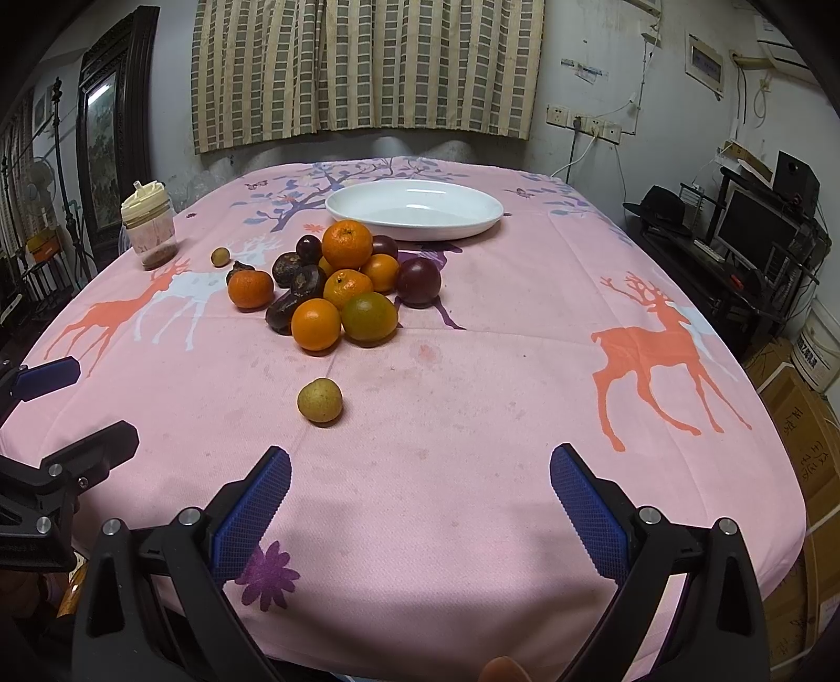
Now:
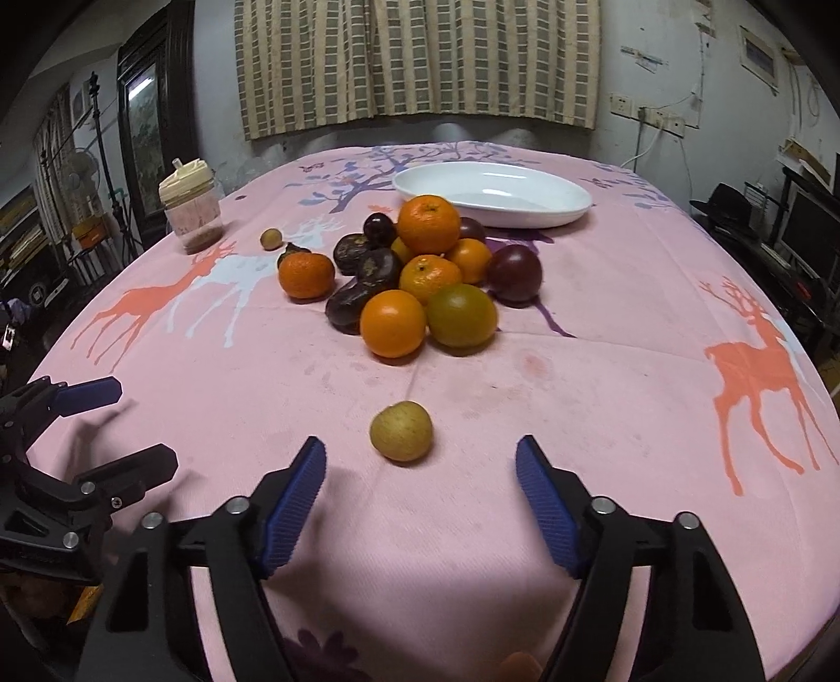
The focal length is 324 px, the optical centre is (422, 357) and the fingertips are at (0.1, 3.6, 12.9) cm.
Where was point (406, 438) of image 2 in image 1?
[321, 403]
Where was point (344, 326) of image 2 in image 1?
[280, 329]
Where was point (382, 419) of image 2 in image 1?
[305, 391]
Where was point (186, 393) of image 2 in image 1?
[155, 389]
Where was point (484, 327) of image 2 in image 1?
[385, 325]
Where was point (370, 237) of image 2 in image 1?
[302, 256]
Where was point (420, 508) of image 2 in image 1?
[333, 454]
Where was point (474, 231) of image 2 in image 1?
[387, 247]
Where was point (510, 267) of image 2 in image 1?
[411, 277]
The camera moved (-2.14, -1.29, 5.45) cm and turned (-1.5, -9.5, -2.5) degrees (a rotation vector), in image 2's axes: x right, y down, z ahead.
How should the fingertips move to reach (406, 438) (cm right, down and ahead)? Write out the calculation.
Same point in image 1: (321, 403)
Lens distortion: small
Corrected for the turn = (321, 403) rotated by (1.5, 9.5, 2.5) degrees = (376, 390)
Parallax in y = 390 − 438 = -48 px
Pixels from centre = 390 − 357 = 33 px
Depth = (focal length × move down − pixels from centre × move ahead) / parallax = (324 × (-1.29) − 33 × 5.45) / (-48) = (-417.96 − 179.85) / (-48) = -597.81 / (-48) = 12.5 cm
Right of the camera = (x − centre x) × depth / focal length = (406 − 422) × 12.5 / 324 = -0.6 cm
Down from the camera = (y − centre y) × depth / focal length = (438 − 357) × 12.5 / 324 = 3.1 cm
Offset = (right, down, depth) − fingertips = (-0.6, 3.1, 12.5) − (0.1, 3.6, 12.9) = (-0.7, -0.5, -0.4) cm
Would the fingertips close on that exact spot? yes
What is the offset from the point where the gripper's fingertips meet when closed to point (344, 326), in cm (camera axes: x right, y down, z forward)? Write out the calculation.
Same point in image 1: (280, 329)
Lens distortion: small
Corrected for the turn = (280, 329) rotated by (1.5, 9.5, 2.5) degrees = (341, 317)
Parallax in y = 317 − 326 = -9 px, too small to triangulate
Depth ≈ 20.6 cm
Right of the camera = (x − centre x) × depth / focal length = (344 − 422) × 20.6 / 324 = -5.0 cm
Down from the camera = (y − centre y) × depth / focal length = (326 − 357) × 20.6 / 324 = -2.0 cm
Offset = (right, down, depth) − fingertips = (-5.0, -2.0, 20.6) − (0.1, 3.6, 12.9) = (-5.1, -5.6, 7.7) cm
Would the fingertips close on that exact spot? no
